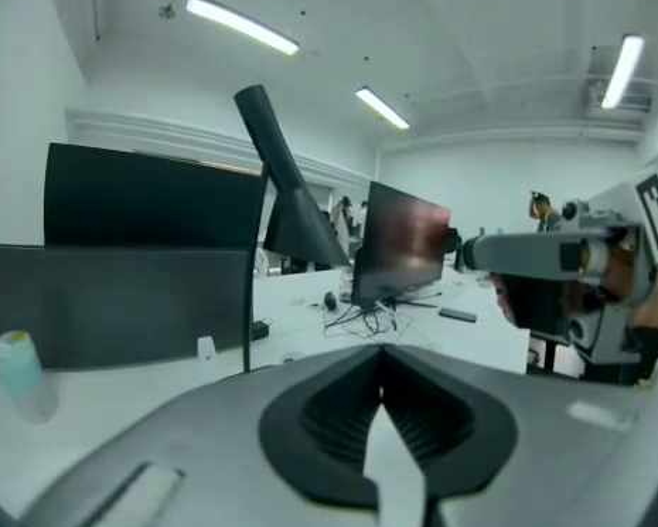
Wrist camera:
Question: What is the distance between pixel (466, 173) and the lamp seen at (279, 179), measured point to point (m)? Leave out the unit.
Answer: 4.02

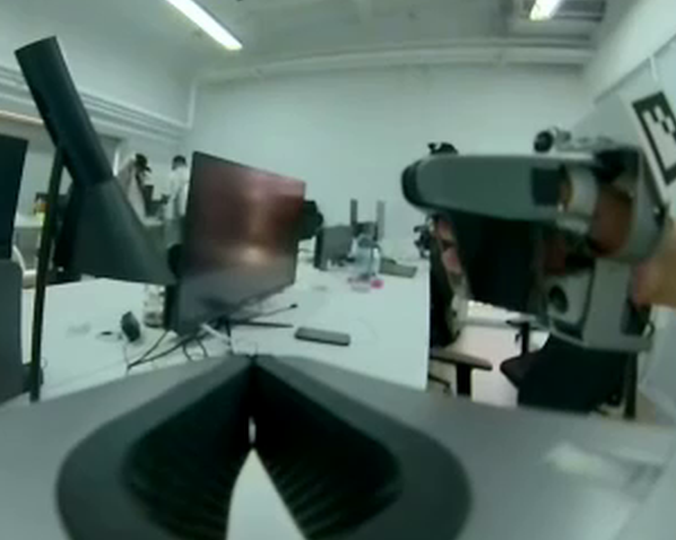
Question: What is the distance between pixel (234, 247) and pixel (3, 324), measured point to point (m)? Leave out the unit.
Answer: 0.52

